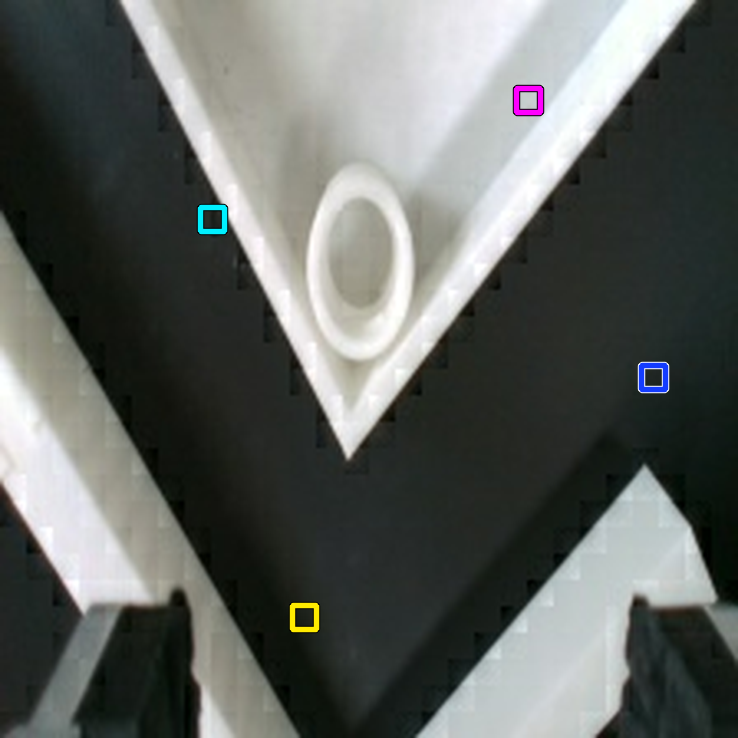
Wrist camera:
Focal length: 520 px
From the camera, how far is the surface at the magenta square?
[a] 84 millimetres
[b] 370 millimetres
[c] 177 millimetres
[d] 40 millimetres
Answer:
[c]
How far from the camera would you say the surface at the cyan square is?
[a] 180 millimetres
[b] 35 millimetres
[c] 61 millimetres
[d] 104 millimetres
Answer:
[a]
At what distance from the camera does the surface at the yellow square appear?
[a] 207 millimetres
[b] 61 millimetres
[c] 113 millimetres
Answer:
[a]
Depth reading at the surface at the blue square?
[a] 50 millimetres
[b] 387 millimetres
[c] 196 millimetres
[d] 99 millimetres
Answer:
[c]
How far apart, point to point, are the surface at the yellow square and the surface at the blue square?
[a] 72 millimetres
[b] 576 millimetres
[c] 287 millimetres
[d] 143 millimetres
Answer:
[d]
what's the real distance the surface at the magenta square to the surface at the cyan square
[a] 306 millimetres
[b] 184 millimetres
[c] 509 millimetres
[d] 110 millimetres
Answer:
[d]
